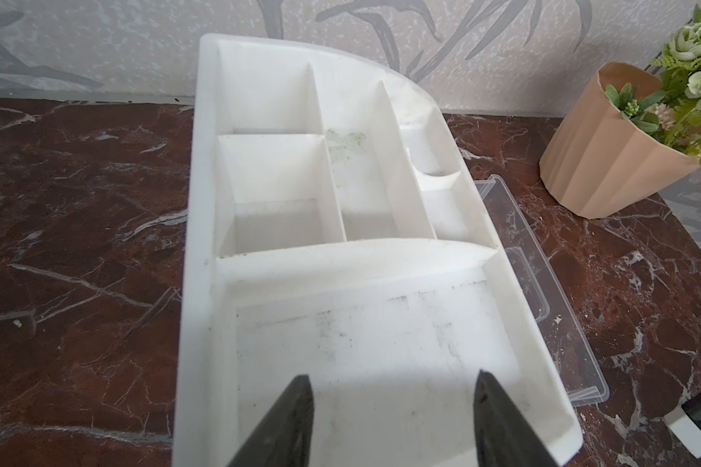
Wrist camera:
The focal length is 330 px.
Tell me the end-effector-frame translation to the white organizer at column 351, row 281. left 2.3cm, down 3.0cm, forward 8.3cm
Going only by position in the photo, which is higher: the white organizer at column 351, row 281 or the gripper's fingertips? the white organizer at column 351, row 281
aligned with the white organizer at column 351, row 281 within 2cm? no
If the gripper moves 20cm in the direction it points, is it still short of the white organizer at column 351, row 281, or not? no
